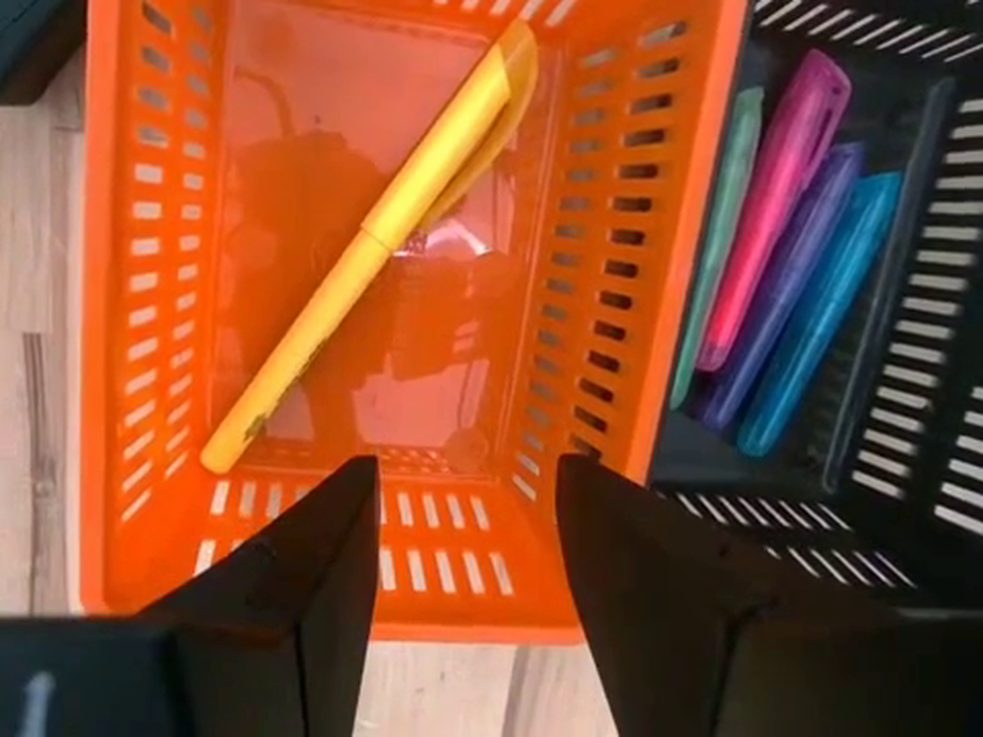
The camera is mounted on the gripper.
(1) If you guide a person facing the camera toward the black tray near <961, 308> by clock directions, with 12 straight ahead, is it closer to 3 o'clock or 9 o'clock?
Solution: 9 o'clock
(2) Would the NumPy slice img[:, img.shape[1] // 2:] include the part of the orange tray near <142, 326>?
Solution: no
